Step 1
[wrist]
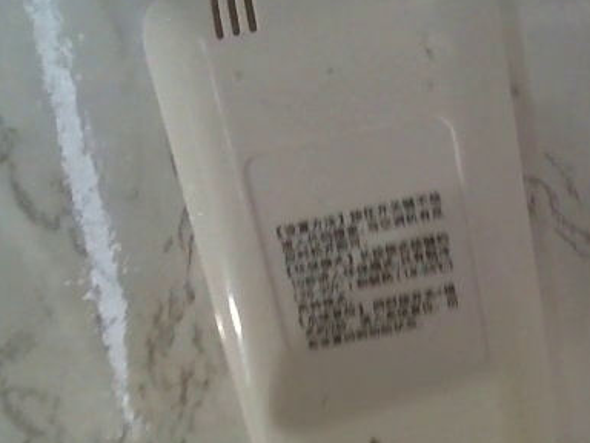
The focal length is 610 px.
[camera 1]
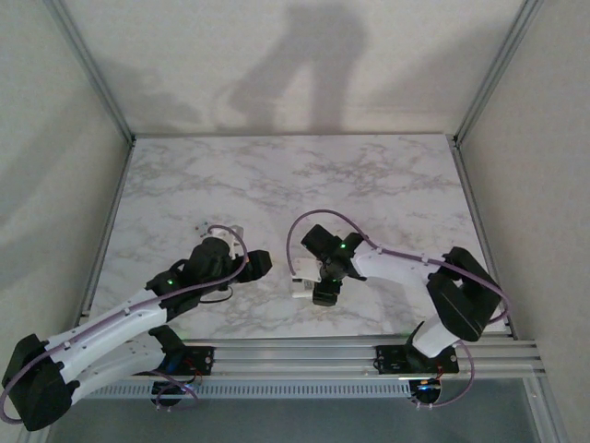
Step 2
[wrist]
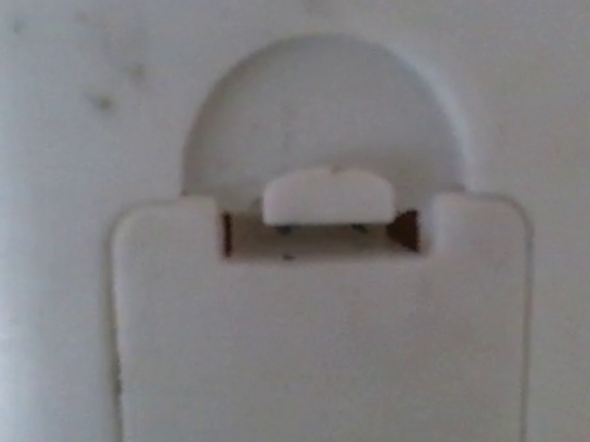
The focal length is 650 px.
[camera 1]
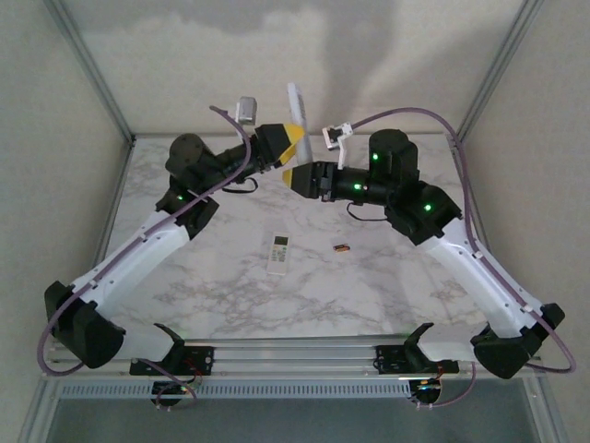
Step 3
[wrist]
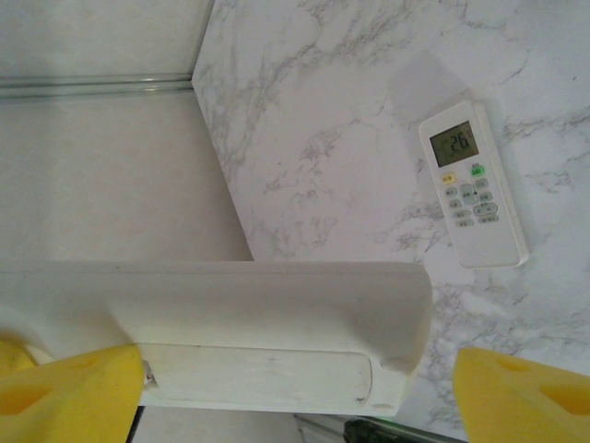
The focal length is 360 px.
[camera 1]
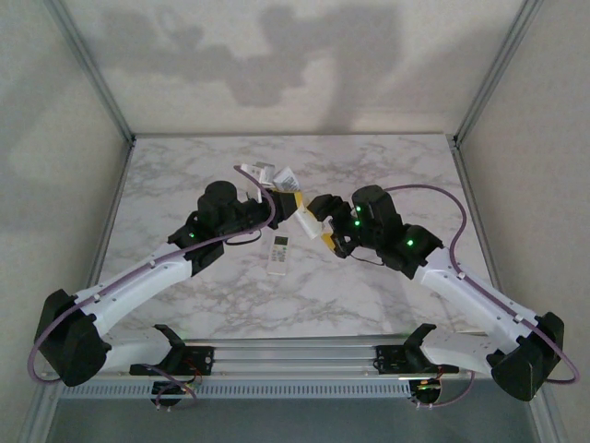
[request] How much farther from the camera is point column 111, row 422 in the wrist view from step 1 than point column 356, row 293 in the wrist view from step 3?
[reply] 3.7 centimeters
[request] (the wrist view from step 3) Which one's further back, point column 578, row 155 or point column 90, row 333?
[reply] point column 578, row 155
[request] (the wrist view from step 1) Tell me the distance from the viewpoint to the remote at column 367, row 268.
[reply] 9.3 centimeters
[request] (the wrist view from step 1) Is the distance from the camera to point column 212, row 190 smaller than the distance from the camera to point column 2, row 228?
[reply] yes
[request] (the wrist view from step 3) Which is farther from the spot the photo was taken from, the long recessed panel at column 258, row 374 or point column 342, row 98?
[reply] point column 342, row 98
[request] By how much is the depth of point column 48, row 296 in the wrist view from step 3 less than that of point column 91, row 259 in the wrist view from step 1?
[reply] 2.6 centimeters
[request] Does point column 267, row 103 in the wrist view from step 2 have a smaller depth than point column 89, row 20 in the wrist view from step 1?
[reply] yes
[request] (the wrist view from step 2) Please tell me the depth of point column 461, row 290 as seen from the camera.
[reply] 4.9 centimeters
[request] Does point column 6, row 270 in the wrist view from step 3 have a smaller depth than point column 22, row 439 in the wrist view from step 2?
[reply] no
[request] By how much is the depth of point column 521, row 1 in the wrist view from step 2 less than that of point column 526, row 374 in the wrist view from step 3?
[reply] 2.6 centimeters
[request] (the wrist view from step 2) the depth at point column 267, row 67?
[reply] 4.8 centimeters
